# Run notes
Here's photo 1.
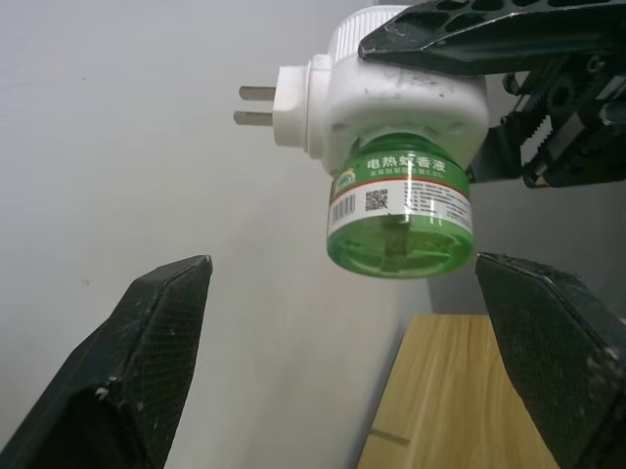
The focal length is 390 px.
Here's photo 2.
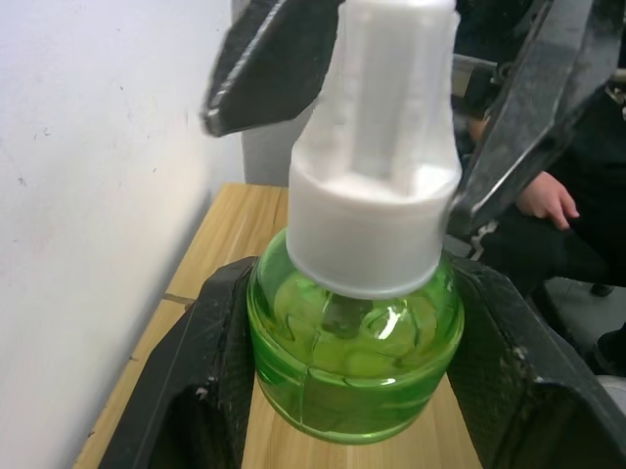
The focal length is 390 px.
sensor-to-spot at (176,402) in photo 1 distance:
75 mm.
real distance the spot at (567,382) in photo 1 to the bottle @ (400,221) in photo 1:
46 mm.
